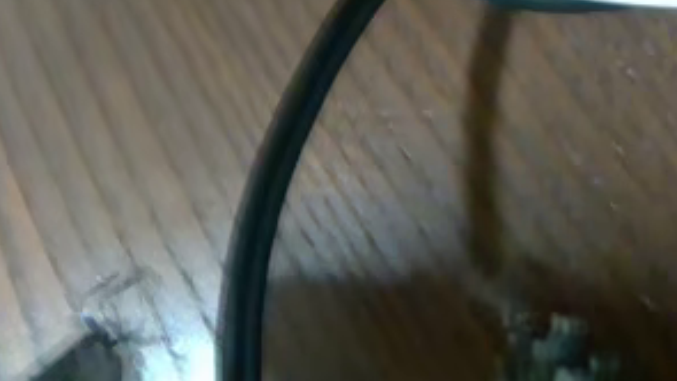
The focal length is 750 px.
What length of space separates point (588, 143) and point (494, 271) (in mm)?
22

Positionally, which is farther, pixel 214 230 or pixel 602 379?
pixel 214 230

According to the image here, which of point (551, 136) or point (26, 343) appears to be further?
point (26, 343)

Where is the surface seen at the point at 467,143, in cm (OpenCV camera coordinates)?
(1.8, -0.7, 10.8)

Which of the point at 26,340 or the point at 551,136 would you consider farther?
the point at 26,340

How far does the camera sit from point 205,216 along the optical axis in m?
0.121

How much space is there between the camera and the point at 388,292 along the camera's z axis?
0.110 metres

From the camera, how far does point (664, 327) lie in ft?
0.323

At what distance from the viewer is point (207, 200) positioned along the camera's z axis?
0.121m

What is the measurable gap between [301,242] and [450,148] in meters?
0.027

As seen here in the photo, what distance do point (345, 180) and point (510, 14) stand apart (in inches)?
1.35

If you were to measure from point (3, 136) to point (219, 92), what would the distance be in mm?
46

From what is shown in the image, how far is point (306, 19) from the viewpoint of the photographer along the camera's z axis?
0.388 ft

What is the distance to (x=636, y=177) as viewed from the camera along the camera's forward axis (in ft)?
0.331

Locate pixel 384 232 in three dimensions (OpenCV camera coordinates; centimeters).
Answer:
(0.7, 0.6, 11.1)

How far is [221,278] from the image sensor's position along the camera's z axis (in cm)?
11.9

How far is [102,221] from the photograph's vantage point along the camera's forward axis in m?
0.128

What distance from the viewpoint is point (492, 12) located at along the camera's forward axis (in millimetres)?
109

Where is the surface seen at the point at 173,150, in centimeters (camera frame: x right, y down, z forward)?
(-2.8, -0.7, 12.4)

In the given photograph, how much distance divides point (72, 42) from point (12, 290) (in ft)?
0.152

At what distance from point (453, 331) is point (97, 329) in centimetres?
6.0
